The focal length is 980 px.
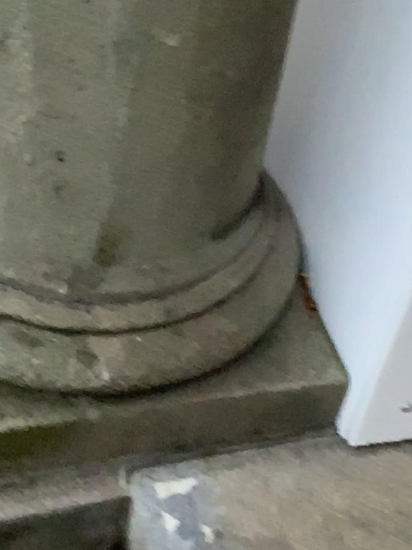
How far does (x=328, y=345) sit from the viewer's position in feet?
4.16

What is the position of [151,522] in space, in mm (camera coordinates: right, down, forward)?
(-65, 295, 1174)

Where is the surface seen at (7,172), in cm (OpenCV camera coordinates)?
(-21, -11, 102)

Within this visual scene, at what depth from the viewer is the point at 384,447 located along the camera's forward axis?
4.20 feet

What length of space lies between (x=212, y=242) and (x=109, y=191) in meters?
0.18

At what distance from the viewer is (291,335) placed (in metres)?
1.26

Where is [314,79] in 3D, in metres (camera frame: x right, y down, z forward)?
(0.14, -0.25, 1.27)

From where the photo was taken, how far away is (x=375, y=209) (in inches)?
45.5

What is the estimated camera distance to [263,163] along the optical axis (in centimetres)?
141

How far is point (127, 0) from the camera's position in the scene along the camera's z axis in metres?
0.87

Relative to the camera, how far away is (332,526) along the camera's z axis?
120 cm

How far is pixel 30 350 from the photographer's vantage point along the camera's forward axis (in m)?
1.11

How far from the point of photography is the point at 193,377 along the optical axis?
47.2 inches
